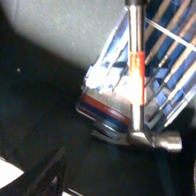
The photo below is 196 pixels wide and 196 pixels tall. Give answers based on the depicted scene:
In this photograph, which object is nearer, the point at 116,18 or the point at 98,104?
the point at 116,18

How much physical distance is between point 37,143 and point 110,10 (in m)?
0.101

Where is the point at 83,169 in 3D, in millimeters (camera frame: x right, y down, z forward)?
(-9, 45, 113)

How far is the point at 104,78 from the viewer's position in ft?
0.457

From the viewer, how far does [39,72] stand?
15.6cm

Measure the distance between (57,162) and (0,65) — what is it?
0.117 metres

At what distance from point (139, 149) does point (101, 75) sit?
0.212 feet

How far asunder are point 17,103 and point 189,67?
126 millimetres

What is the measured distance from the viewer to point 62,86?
0.514ft

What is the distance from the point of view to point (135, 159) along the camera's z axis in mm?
134

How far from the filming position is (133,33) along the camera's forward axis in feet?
0.332

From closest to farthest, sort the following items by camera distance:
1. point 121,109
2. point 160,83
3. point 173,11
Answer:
1. point 173,11
2. point 160,83
3. point 121,109

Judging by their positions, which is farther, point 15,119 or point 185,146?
point 185,146

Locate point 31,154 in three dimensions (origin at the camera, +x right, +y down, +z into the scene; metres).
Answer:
(-0.039, 0.033, 0.108)

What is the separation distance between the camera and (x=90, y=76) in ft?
0.465

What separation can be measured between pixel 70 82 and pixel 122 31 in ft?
0.199

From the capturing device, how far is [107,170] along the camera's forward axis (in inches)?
4.63

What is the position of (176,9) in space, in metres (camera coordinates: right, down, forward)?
(0.049, -0.055, 0.106)

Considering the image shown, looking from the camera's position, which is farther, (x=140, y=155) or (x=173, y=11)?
(x=140, y=155)

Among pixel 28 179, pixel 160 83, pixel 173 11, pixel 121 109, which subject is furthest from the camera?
pixel 121 109

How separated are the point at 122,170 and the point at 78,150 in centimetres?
3.4

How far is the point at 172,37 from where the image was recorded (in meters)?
0.112

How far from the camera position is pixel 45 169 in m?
0.071
